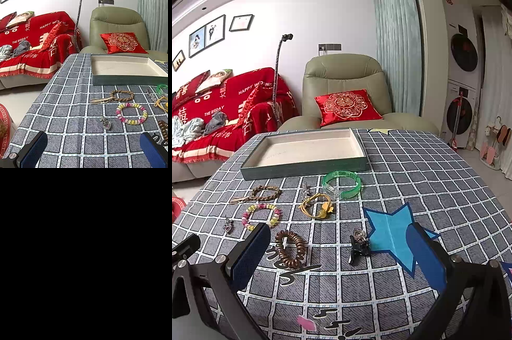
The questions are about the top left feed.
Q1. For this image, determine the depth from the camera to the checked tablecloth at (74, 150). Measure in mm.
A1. 160

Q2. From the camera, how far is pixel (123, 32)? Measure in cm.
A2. 120.4

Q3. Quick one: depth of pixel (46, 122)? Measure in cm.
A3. 21.8

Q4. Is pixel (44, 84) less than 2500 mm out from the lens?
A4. Yes

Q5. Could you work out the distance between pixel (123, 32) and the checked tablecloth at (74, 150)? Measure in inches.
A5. 54.6

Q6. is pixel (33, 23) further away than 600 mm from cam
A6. Yes

